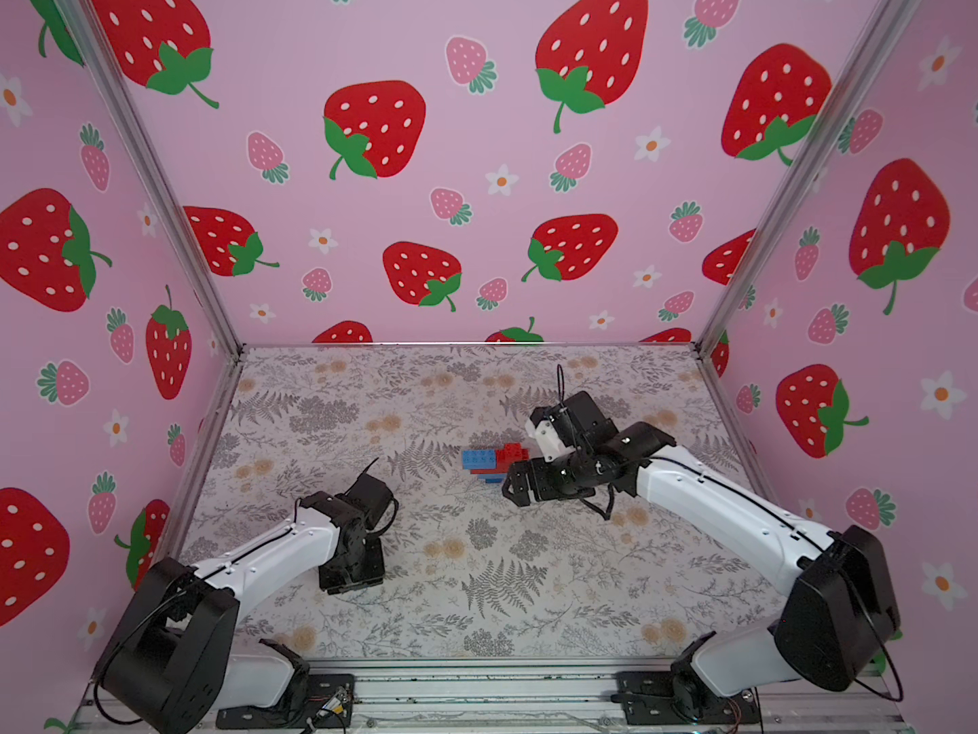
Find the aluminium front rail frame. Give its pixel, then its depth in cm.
(632, 713), 73.9 cm
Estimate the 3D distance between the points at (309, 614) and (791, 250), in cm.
112.9
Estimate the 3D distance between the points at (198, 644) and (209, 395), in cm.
86.7
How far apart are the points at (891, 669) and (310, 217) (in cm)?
105.2
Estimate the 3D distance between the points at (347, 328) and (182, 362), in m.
0.375
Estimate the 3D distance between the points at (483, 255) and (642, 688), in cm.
85.0
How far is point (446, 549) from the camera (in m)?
0.910
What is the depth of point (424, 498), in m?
0.980
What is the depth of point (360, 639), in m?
0.814
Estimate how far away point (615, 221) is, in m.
1.021
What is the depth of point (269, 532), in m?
0.555
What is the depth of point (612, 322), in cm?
123.2
